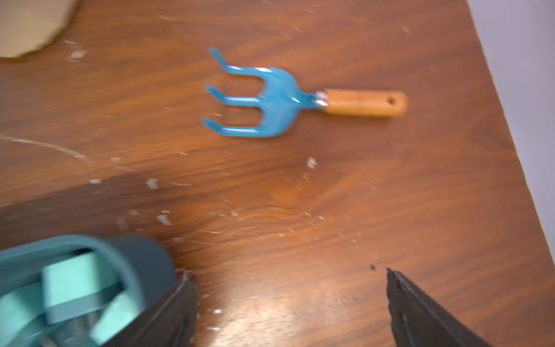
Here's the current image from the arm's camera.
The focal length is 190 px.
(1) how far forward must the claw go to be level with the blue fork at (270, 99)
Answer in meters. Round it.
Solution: 0.16 m
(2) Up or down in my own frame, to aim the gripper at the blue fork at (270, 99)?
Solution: up
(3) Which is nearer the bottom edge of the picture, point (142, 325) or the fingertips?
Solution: point (142, 325)
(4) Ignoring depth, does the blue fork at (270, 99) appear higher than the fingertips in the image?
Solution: yes
